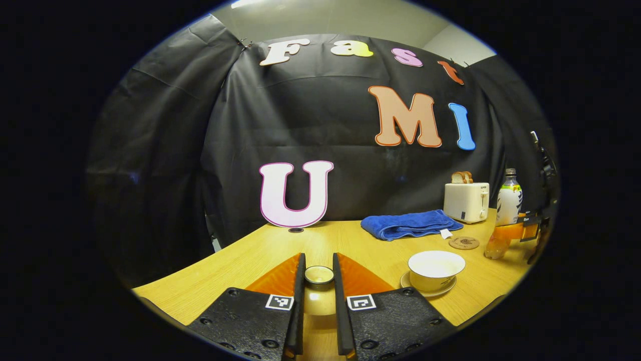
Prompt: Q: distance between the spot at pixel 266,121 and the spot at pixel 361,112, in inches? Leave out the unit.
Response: 15.4

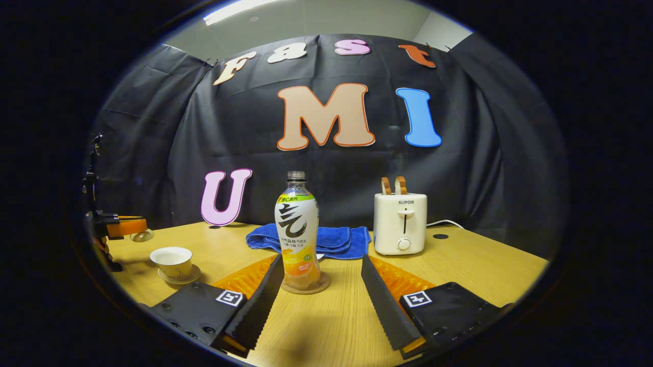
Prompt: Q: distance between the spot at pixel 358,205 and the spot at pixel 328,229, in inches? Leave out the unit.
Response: 6.0

